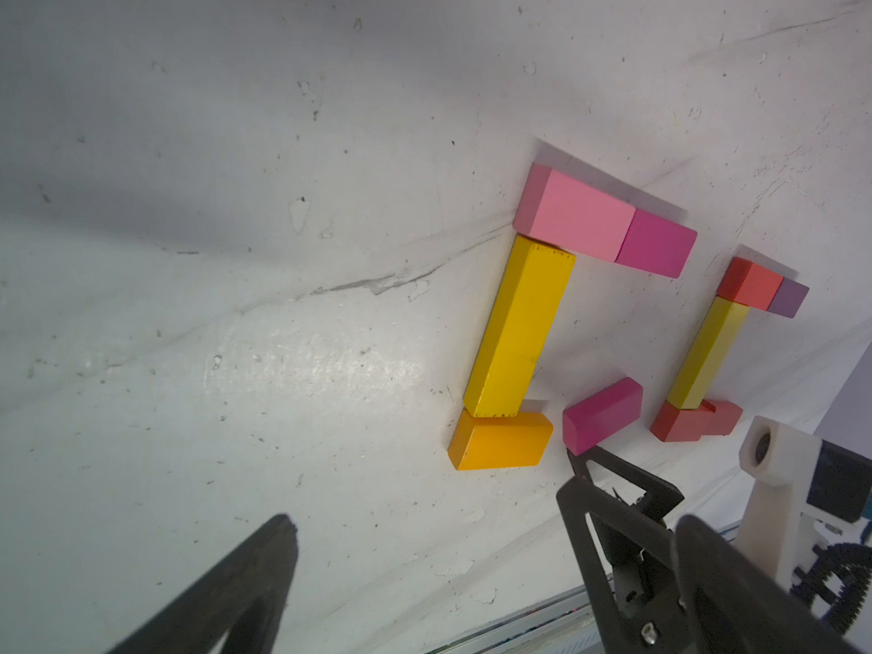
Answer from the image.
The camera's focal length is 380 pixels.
(1) How does the arm need to move the fingertips, in the gripper frame, to reach the light pink block at (577, 218), in centimeters? Use signs: + is right and down and forward.
Solution: 4.2, -4.8, 11.8
(2) whats the distance to the loose magenta block at (600, 412) from the gripper fingers
(Unit: centimeters)
Solution: 17.8
(3) How far is it, along the gripper's heading, from the fingertips to the orange block at (501, 440), in centimeters?
Solution: 10.2
